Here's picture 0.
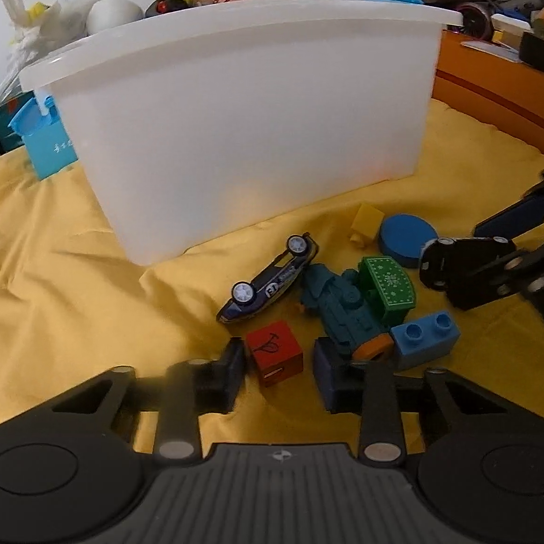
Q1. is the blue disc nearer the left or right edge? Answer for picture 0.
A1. right

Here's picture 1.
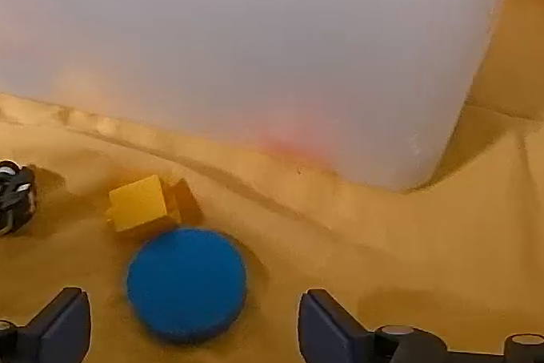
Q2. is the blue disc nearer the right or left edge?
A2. left

